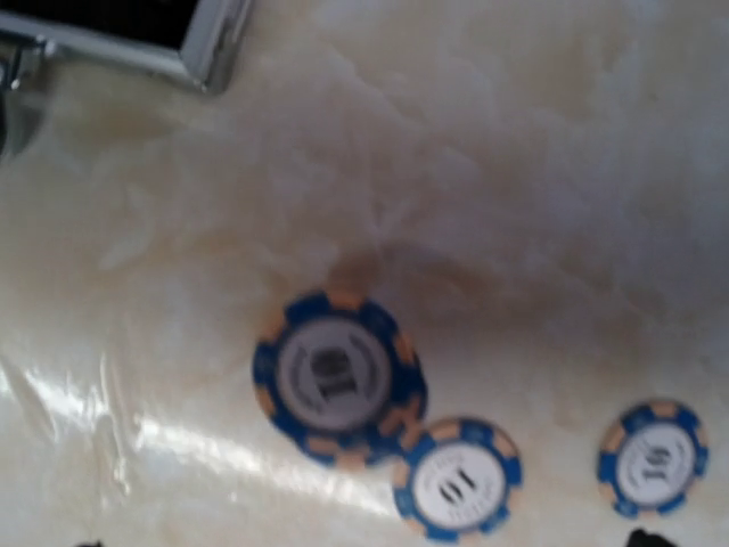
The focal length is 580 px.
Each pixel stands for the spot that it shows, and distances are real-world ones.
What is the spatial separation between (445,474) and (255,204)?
9.8 cm

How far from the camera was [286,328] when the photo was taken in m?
0.139

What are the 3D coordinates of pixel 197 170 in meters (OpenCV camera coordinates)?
(-0.046, -0.030, 0.161)

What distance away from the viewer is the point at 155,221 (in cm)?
16.2

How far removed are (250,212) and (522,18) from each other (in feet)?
0.321

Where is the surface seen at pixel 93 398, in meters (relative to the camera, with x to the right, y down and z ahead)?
(-0.081, 0.038, 0.167)

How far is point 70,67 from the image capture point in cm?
15.8

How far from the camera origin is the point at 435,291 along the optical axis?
166mm

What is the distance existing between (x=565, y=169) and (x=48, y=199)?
15.4 centimetres

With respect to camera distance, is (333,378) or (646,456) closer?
(333,378)

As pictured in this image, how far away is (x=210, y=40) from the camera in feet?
0.428

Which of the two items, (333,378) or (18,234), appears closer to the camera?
(333,378)

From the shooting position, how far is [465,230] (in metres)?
0.165

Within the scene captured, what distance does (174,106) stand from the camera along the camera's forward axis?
160 millimetres

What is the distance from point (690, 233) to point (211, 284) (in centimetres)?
14.7

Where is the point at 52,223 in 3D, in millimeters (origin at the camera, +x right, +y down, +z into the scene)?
(-92, -15, 162)

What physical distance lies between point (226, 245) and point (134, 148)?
39 mm

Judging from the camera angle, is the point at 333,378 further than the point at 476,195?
No

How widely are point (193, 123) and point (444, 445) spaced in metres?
0.119

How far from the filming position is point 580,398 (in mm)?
170

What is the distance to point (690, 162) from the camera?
0.538 feet
